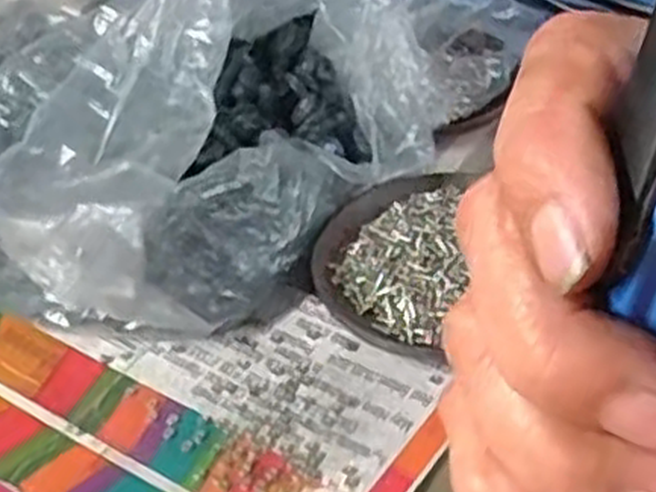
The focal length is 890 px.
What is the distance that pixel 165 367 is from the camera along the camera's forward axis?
36.6 centimetres

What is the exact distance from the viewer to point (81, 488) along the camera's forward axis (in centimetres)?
32.9

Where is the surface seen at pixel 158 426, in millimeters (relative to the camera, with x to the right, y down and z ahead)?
(-61, 67, 344)

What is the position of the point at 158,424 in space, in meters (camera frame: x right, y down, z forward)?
(-0.061, 0.066, 0.344)

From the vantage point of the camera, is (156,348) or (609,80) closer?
(609,80)

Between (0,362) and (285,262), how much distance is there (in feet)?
0.39

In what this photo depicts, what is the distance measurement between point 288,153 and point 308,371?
0.324ft

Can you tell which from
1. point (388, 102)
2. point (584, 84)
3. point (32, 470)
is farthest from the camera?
point (388, 102)

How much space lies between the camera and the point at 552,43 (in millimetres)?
134

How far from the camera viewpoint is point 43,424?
1.160 feet

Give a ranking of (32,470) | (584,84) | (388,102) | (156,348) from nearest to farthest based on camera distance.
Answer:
(584,84), (32,470), (156,348), (388,102)

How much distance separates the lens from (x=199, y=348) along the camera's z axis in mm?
372

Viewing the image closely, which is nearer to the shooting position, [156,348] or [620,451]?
[620,451]

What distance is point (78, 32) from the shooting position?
1.522 feet

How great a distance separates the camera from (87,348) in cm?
38.2

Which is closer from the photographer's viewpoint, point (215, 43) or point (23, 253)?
point (23, 253)

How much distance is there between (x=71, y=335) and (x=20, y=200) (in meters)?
0.06

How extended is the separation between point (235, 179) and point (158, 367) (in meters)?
0.08

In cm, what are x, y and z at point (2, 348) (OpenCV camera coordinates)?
(-12.8, 4.2, 38.8)

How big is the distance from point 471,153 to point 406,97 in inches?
2.08

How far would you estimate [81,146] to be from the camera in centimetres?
43.3

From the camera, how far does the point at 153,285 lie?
359mm

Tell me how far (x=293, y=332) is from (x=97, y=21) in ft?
0.64
